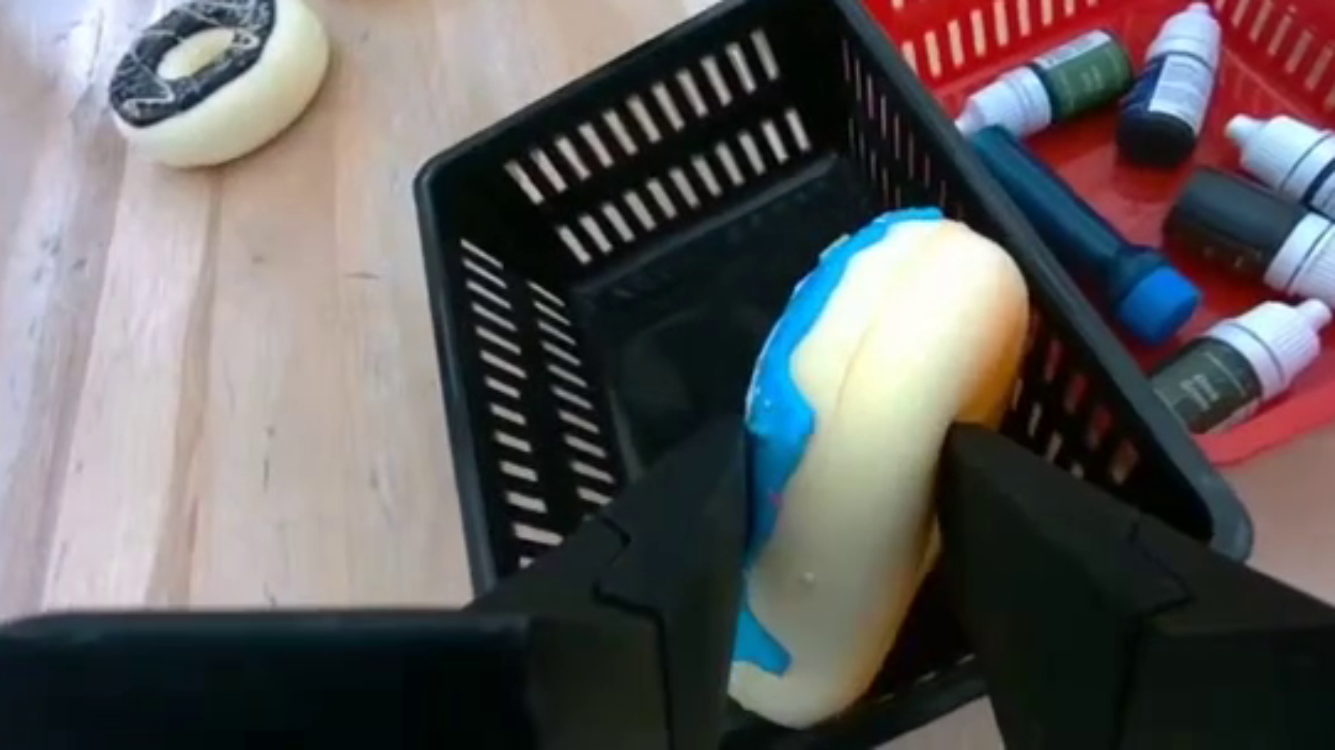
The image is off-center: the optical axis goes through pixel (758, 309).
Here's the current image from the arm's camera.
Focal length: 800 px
Question: Find the small white-capped bottle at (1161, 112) in the camera frame (x right, y down, z forward) and report its coordinates in cm.
Answer: (9.8, -4.8, 19.3)

